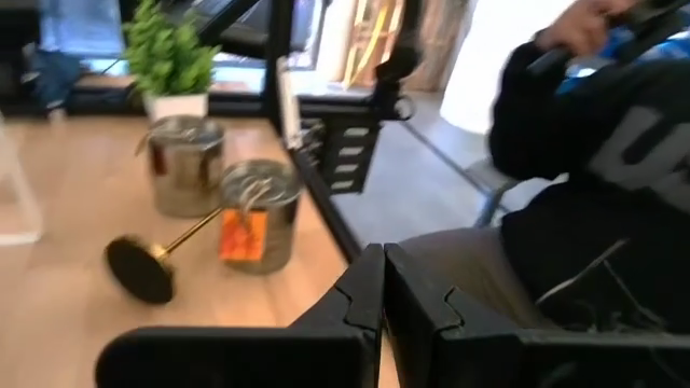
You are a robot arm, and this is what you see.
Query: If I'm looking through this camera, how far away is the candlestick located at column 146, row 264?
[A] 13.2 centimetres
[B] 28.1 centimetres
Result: [B]
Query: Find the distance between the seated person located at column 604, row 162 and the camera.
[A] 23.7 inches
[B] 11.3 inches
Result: [A]
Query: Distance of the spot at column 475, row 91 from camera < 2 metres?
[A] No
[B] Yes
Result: [A]
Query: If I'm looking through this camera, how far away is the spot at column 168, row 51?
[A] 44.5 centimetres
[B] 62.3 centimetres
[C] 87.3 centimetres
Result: [A]
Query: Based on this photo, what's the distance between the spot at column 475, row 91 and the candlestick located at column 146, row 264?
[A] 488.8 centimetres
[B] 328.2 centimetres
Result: [B]
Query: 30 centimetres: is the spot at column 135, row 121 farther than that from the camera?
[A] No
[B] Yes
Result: [B]
